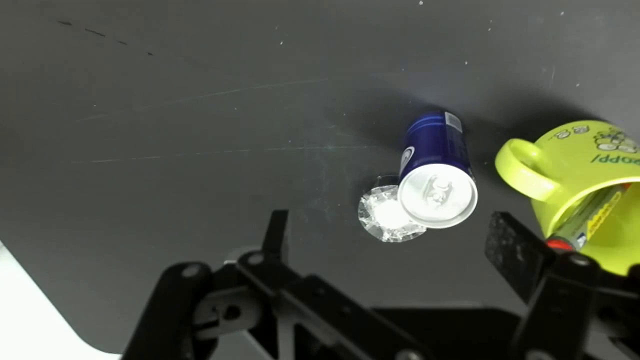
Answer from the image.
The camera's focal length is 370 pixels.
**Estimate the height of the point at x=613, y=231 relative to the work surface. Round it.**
6cm

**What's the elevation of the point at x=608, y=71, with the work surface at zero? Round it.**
0cm

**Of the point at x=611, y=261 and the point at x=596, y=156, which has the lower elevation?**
the point at x=596, y=156

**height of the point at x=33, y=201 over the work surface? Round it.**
0cm

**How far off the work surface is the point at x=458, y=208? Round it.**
11cm

